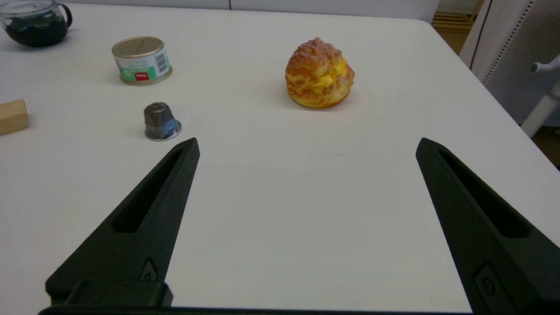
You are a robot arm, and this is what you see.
Operator: Please determine how far apart the spot at <233, 107> and the spot at <492, 281> are. I need it in cm.
Robot: 32.3
Operator: Depth estimate for the spot at <310, 236>, please. I need it in cm.
Robot: 25.1
Operator: How far back from the lens is the spot at <336, 292> (cm)?
Robot: 22.3
Operator: Guess how far the spot at <218, 70> is from the lens. I need it in cm.
Robot: 41.9
Operator: The spot at <470, 266> or the spot at <233, 107>: which one is farther away from the camera?
Robot: spot at <233, 107>
Operator: In this picture, how far from the camera is the spot at <492, 281> (cm)?
Robot: 7.9
Operator: From this vantage point, how far off is the spot at <76, 130> (cm)?
Robot: 32.8
